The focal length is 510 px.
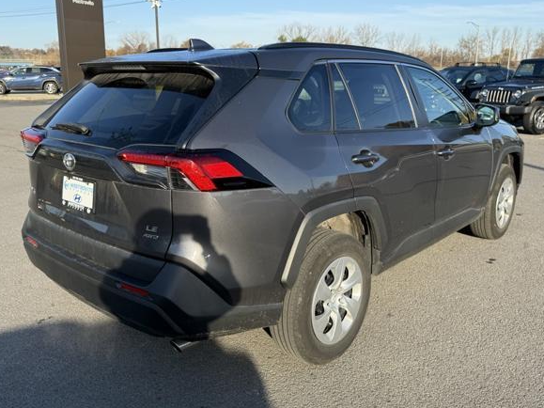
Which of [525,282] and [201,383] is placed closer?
[201,383]

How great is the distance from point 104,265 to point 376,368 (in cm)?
167

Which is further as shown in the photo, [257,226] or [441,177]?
[441,177]

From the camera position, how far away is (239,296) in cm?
255

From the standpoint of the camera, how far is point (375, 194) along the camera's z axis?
10.5 ft

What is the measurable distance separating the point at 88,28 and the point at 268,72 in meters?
12.6

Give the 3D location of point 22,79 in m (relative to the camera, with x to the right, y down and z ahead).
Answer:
(-14.81, -7.38, 30.50)

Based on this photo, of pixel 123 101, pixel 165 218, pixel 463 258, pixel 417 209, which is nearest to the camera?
pixel 165 218

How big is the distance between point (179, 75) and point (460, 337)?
2430 millimetres

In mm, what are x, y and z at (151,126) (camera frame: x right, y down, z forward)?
(-601, -388, 2569)

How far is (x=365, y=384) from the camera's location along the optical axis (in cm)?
292

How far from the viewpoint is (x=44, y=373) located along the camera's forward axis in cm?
300

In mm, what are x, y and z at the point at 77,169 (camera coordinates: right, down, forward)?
(-1041, -184, 2759)

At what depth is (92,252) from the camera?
2743mm

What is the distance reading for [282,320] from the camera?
281 centimetres

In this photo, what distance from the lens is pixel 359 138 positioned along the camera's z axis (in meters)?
3.16

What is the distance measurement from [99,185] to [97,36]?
12662mm

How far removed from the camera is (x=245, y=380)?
2966mm

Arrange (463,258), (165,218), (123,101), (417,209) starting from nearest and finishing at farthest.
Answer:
(165,218) → (123,101) → (417,209) → (463,258)

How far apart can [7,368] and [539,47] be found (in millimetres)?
60393

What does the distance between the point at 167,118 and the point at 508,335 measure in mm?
2607

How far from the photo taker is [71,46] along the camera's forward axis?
13.3m

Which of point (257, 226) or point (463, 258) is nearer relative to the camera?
point (257, 226)
